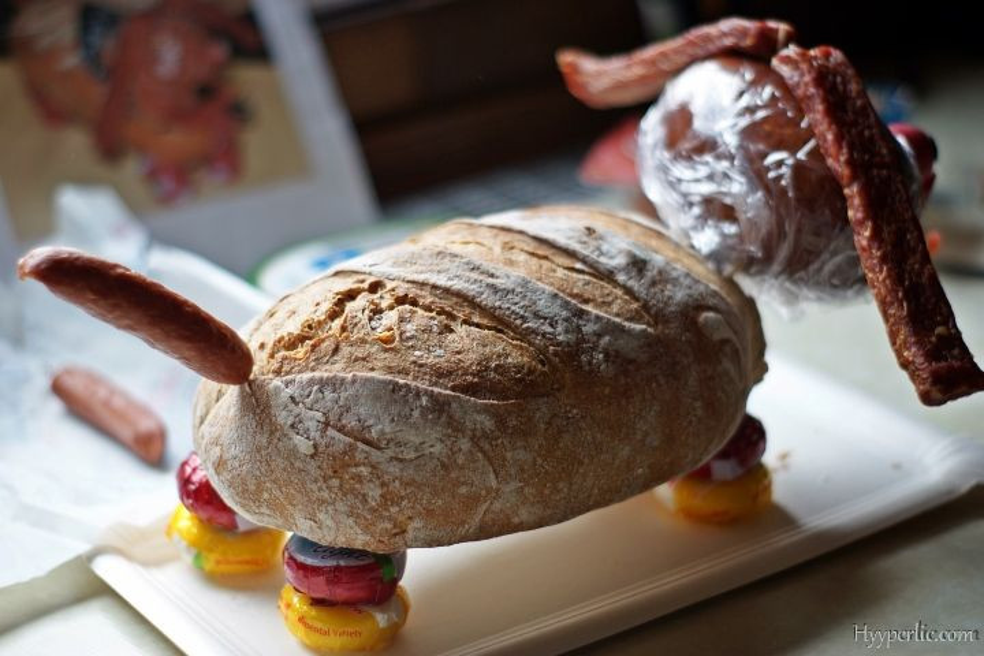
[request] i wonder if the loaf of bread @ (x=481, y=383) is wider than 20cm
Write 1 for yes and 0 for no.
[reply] 0
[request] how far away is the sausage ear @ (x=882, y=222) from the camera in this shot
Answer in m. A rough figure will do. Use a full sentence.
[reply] From where the picture was taken, the sausage ear @ (x=882, y=222) is about 0.73m away.
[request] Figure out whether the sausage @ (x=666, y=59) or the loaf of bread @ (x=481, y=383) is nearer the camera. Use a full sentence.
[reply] Looking at the loaf of bread @ (x=481, y=383) and the sausage @ (x=666, y=59), what sits nearer the lens is the loaf of bread.
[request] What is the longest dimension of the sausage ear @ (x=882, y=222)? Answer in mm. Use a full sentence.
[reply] Lengthwise, the sausage ear @ (x=882, y=222) comes in at around 146mm.
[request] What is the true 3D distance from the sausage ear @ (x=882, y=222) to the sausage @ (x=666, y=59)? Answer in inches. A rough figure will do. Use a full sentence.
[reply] Measured point to point, the sausage ear @ (x=882, y=222) and the sausage @ (x=666, y=59) are 6in apart.
